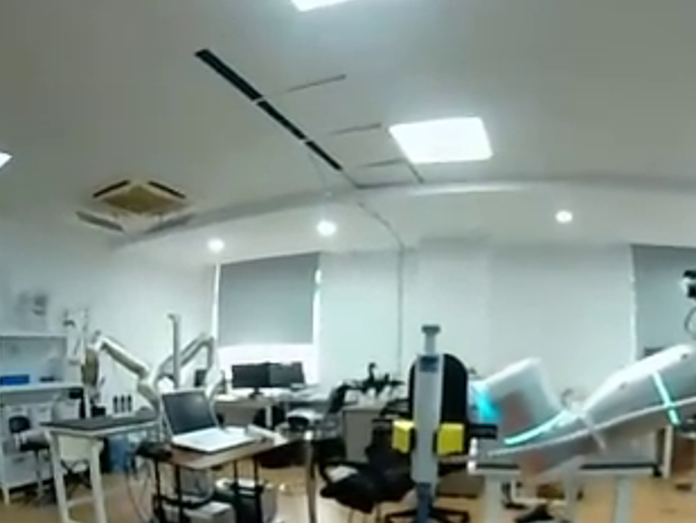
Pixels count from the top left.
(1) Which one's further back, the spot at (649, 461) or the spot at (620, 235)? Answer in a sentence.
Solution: Of the spot at (649, 461) and the spot at (620, 235), the more remote from the camera is the spot at (620, 235).
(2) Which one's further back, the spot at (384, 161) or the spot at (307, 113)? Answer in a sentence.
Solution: Of the spot at (384, 161) and the spot at (307, 113), the more remote from the camera is the spot at (384, 161).
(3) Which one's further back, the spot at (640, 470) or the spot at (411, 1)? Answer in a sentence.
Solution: Of the spot at (640, 470) and the spot at (411, 1), the more remote from the camera is the spot at (411, 1).
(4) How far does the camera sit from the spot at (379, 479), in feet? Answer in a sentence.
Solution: The distance between the lens and the spot at (379, 479) is 6.8 feet.
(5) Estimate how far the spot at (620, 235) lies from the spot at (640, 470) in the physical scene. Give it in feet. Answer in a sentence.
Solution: The distance of the spot at (640, 470) from the spot at (620, 235) is about 12.5 feet.
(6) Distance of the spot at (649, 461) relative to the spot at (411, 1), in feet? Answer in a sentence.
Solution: The distance from the spot at (411, 1) to the spot at (649, 461) is 6.9 feet.
